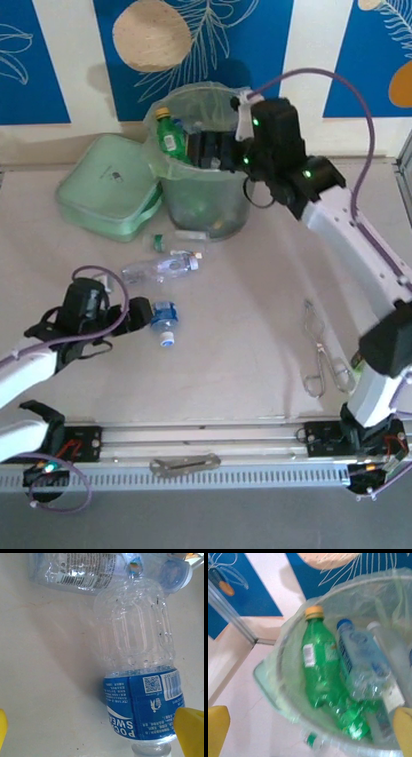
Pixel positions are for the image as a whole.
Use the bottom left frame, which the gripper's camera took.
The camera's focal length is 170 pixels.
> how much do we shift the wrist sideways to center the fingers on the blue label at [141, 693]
3.7 centimetres right
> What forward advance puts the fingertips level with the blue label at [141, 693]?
about 2.6 centimetres
